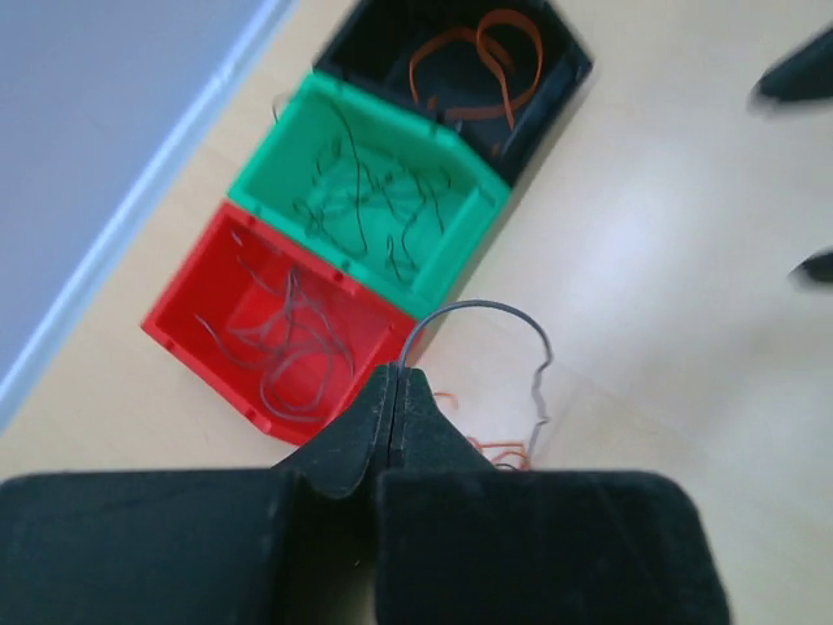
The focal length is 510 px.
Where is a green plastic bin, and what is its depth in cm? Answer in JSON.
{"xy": [340, 146], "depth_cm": 44.1}
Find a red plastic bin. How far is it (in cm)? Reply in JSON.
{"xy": [232, 280], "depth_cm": 42.9}
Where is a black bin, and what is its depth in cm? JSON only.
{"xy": [368, 55], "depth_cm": 42.7}
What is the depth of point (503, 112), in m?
0.43
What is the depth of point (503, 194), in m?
0.38
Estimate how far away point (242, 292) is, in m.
0.45
